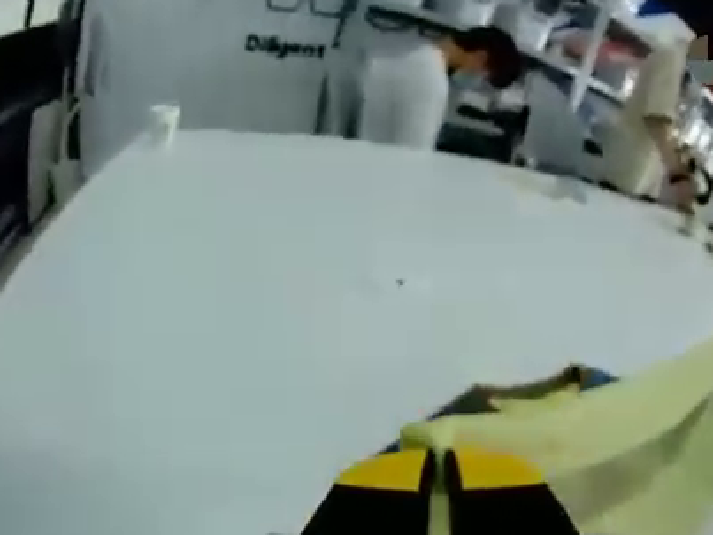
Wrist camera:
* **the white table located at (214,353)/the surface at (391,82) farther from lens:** The surface at (391,82).
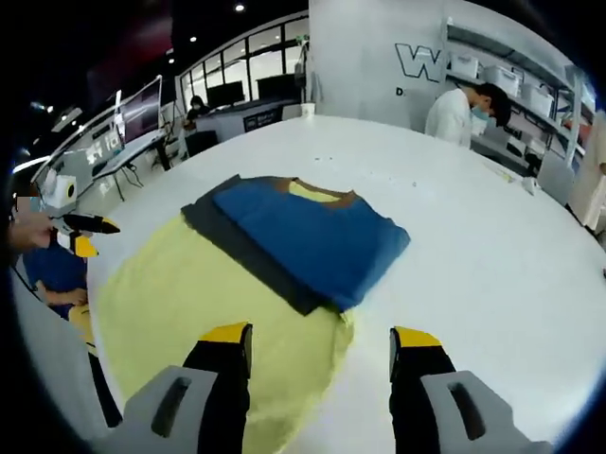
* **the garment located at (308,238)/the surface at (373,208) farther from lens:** The surface at (373,208).
